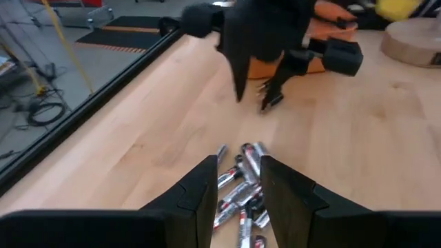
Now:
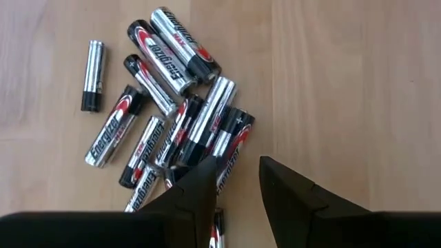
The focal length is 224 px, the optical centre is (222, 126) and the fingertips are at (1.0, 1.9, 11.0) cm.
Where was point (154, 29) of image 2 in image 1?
[254, 149]
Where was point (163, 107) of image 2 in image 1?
[248, 180]
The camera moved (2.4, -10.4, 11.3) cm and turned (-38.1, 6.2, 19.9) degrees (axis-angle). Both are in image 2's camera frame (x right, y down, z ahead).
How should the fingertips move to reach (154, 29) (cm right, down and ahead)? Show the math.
In image 1: (254, 149)
Lens distortion: small
Without the rotation = (254, 149) rotated by (38.1, -6.2, -19.9) degrees = (210, -22)
Parallax in x = 210 - 154 = 56 px
Pixels from centre = 210 - 222 = -12 px
Depth = (focal length · move right - pixels from centre · move ahead) / parallax = (224 · 2.4 - (-12) · 11.3) / 56 = (537.6 - (-135.6)) / 56 = 673.2 / 56 = 12.0 cm
Right of the camera = (x - centre x) · depth / focal length = (154 - 222) · 12.0 / 224 = -3.6 cm
Down from the camera = (y - centre y) · depth / focal length = (29 - 126) · 12.0 / 224 = -5.2 cm
From the fingertips = (right, down, depth) - fingertips = (-3.6, -5.2, 12.0) - (1.0, 1.9, 11.0) = (-4.6, -7.1, 1.0) cm
Between the fingers? no
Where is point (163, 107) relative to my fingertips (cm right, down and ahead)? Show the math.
In image 1: (248, 180)
Lens distortion: small
Without the rotation = (248, 180) rotated by (38.1, -6.2, -19.9) degrees = (214, 18)
Parallax in y = 18 - 107 = -89 px
Pixels from centre = 18 - 126 = -108 px
Depth = (focal length · move down - pixels from centre · move ahead) / parallax = (224 · (-10.4) - (-108) · 11.3) / (-89) = (-2329.6 - (-1220.4)) / (-89) = -1109.2 / (-89) = 12.5 cm
Right of the camera = (x - centre x) · depth / focal length = (163 - 222) · 12.5 / 224 = -3.3 cm
Down from the camera = (y - centre y) · depth / focal length = (107 - 126) · 12.5 / 224 = -1.1 cm
From the fingertips = (right, down, depth) - fingertips = (-3.3, -1.1, 12.5) - (1.0, 1.9, 11.0) = (-4.3, -3.0, 1.5) cm
Between the fingers? no
